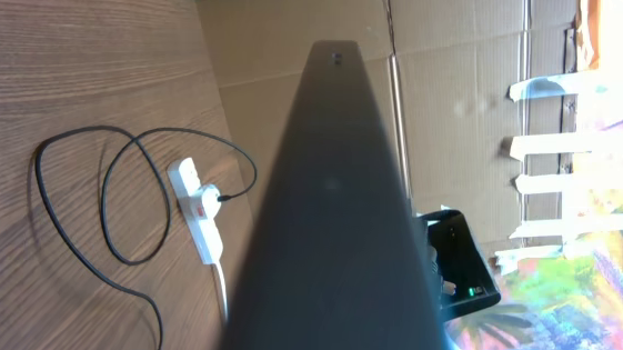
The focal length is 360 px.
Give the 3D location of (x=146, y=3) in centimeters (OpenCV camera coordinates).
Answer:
(-29.0, -30.0, 62.6)

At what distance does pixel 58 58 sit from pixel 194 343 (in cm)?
47.5

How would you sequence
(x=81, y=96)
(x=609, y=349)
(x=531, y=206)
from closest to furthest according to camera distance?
1. (x=81, y=96)
2. (x=531, y=206)
3. (x=609, y=349)

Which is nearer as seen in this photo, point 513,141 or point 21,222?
point 21,222

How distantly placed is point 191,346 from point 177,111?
1.363ft

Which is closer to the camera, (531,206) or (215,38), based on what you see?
(215,38)

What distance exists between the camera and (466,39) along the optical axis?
0.846 meters

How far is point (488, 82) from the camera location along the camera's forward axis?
2.877 ft

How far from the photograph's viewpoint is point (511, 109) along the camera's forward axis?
35.30 inches

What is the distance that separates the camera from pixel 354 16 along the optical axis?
2.776ft

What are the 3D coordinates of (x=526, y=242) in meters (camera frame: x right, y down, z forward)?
(0.616, 0.194, 1.029)

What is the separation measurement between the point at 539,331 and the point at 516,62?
85.2 cm

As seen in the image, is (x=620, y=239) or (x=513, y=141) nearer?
(x=513, y=141)

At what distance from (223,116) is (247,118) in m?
0.060

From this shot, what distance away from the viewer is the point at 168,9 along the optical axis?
71.1cm

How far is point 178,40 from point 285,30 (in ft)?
0.855

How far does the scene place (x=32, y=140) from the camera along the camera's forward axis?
357 millimetres

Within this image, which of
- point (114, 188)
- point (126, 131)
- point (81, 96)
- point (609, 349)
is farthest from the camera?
point (609, 349)

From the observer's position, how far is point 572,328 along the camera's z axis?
3.703 feet

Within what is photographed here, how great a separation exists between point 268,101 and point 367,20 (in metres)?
0.309

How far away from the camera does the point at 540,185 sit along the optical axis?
3.162 feet

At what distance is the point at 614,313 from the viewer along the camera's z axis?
109.6 centimetres

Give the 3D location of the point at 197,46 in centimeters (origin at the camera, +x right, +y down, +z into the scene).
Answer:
(-26.5, -29.8, 83.0)
